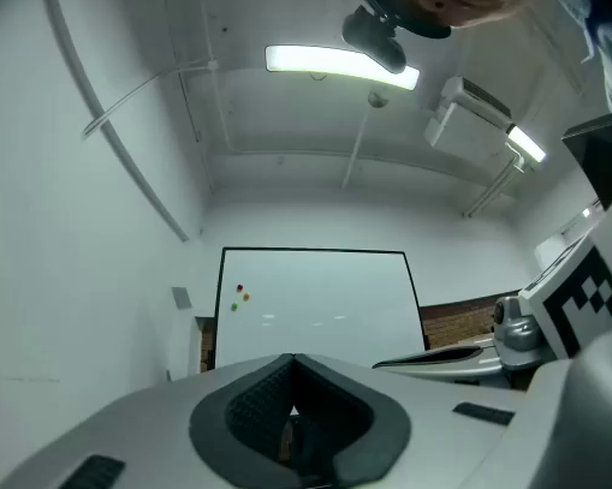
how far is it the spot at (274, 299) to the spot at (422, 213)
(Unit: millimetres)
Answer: They're about 2396 mm apart.
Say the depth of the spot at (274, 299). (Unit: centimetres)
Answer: Somewhere near 87.3 cm.
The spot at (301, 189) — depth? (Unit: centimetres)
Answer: I'd estimate 220.8 cm.
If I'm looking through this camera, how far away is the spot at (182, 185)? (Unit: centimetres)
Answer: Estimated at 137.4 cm.
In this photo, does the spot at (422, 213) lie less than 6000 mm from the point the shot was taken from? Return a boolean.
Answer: true
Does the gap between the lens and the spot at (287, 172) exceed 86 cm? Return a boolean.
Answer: true
